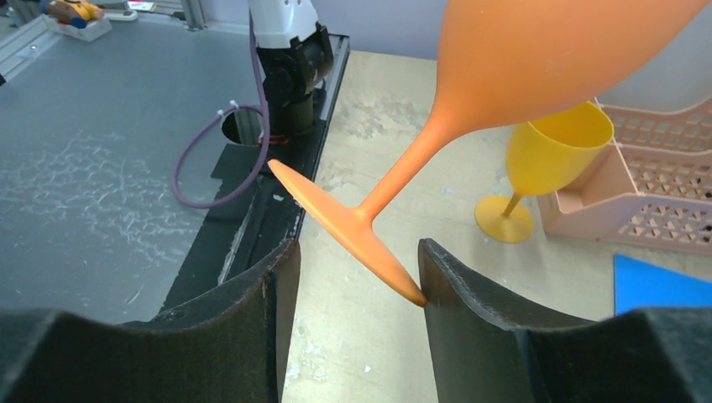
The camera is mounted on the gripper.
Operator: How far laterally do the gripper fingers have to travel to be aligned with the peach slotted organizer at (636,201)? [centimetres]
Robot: My estimate is 30.3 cm to the right.
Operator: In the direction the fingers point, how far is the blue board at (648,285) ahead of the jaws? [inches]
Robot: 4.2 in forward.
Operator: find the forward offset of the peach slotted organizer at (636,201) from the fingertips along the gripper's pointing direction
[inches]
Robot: 6.7 in along the approach axis.
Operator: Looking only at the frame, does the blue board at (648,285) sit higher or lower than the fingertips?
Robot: The blue board at (648,285) is lower in the frame.
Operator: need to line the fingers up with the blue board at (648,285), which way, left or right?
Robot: My answer: right.
